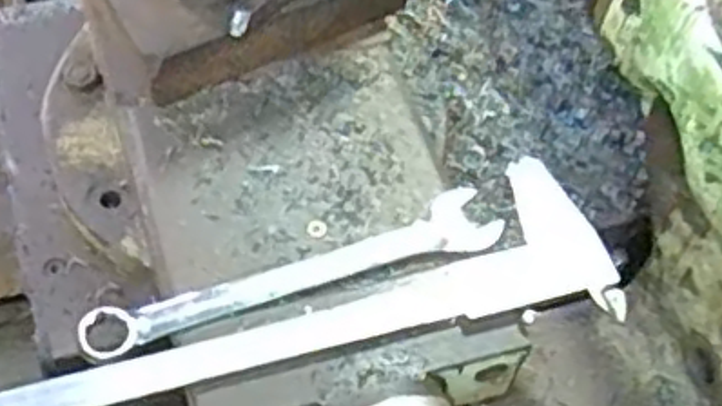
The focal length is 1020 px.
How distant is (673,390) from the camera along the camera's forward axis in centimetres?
50.6

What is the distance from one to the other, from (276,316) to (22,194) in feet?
0.60

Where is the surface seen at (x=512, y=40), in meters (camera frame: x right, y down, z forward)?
(0.089, -0.096, 0.611)

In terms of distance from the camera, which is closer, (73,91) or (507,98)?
(73,91)

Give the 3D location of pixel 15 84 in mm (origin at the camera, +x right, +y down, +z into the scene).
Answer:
(-189, -65, 551)

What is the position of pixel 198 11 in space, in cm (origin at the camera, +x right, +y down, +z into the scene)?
(-7.4, -8.8, 46.5)

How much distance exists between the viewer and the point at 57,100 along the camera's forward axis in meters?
0.53

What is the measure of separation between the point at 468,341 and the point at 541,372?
0.10 meters

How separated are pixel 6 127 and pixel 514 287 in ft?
0.95

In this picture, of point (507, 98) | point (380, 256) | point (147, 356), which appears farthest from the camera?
point (507, 98)

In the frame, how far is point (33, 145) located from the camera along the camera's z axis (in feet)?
1.73

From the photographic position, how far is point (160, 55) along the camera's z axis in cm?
44.7

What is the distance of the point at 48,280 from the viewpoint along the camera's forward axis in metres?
0.50

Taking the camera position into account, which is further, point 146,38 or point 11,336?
point 11,336

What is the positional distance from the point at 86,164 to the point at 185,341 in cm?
15.0

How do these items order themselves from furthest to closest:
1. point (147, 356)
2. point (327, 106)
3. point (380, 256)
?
point (327, 106) > point (380, 256) > point (147, 356)

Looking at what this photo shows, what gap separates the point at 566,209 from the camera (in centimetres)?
46.2

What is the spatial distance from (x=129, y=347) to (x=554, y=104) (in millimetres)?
300

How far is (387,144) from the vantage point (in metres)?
0.47

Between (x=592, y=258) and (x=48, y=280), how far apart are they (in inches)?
10.33

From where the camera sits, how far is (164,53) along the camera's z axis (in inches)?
17.61

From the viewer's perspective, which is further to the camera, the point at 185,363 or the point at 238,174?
the point at 238,174

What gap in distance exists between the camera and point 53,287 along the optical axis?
1.641 feet
